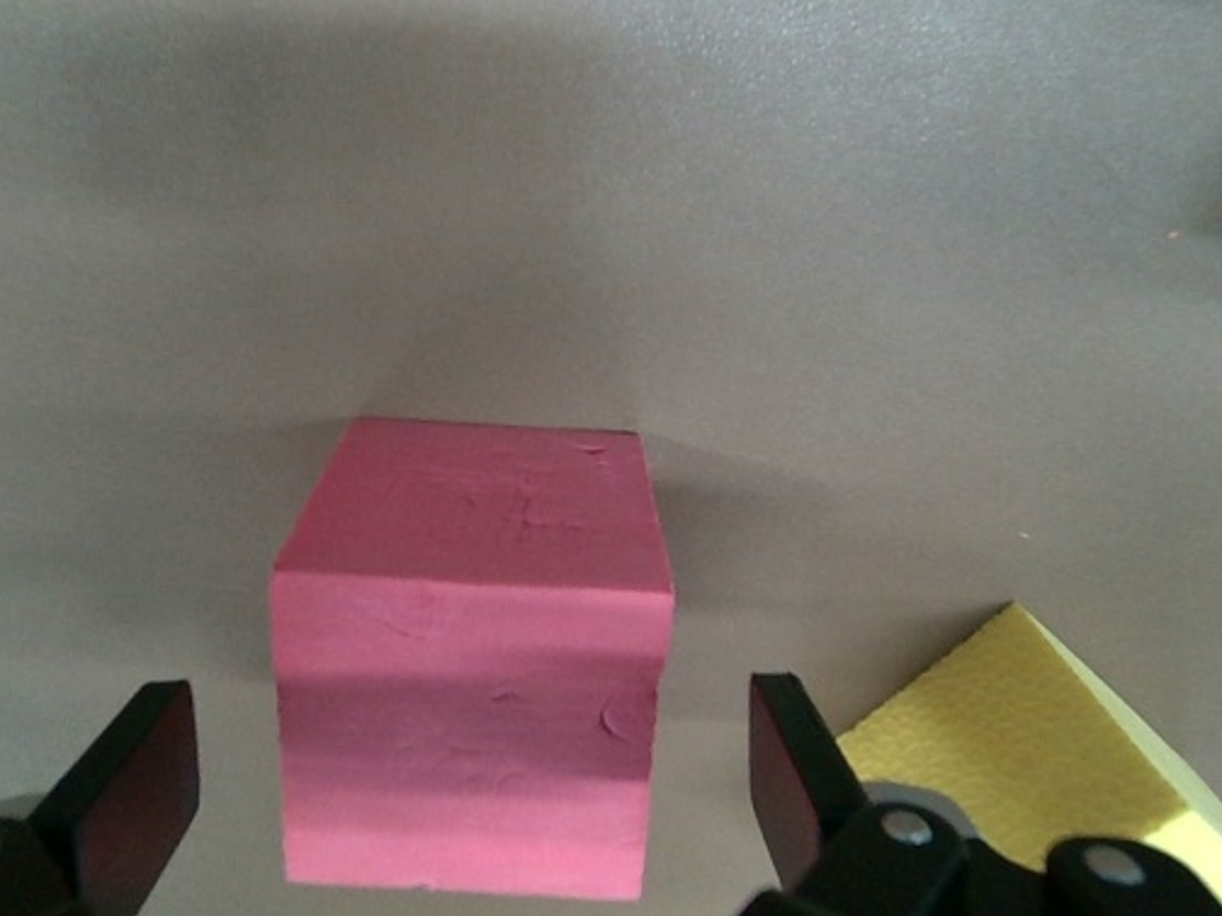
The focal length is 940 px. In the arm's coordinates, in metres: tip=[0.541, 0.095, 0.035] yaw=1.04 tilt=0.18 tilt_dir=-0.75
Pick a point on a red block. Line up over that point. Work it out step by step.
Red block: at (477, 683)
Where the gripper would land: (473, 693)
Gap right in the image ≈ 0.003 m
Gap up in the image ≈ 0.015 m
Image right, in the arm's axes = (cos(yaw), sin(yaw)) = (cos(1.04), sin(1.04)) = (0.506, 0.862)
Image up, in the arm's axes = (-sin(yaw), cos(yaw)) = (-0.862, 0.506)
Move = gap right · image right + gap up · image up = 0.003 · (0.506, 0.862) + 0.015 · (-0.862, 0.506) = (-0.011, 0.010) m
Target = tip + move = (0.541, 0.095) + (-0.011, 0.010) = (0.530, 0.105) m
Length of the move = √((-0.011)² + 0.010²) = 0.015 m
Lined up before moving (within 0.02 m)? 0.015 < 0.02, so yes
